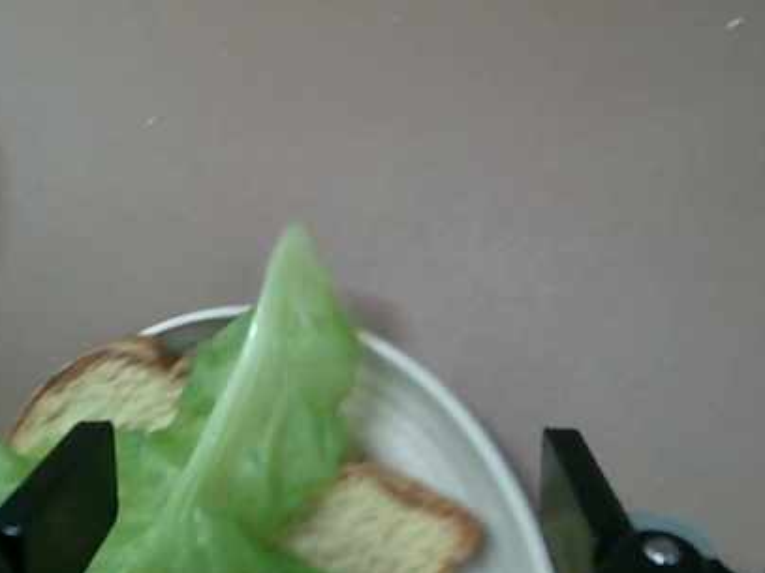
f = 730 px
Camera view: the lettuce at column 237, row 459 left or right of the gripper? Confirmed: left.
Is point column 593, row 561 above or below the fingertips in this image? Point column 593, row 561 appears below the fingertips in the image.
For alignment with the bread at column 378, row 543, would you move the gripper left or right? Right for the bread at column 378, row 543.
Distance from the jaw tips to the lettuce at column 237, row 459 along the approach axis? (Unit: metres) 0.027 metres from the fingertips.
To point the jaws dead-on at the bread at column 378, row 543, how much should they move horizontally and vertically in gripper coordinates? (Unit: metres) Move the gripper 0.010 metres to the right and 0.048 metres down.
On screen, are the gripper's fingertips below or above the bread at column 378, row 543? The gripper's fingertips appear above the bread at column 378, row 543 in the image.
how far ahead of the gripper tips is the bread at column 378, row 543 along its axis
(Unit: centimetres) Approx. 3.5 centimetres.
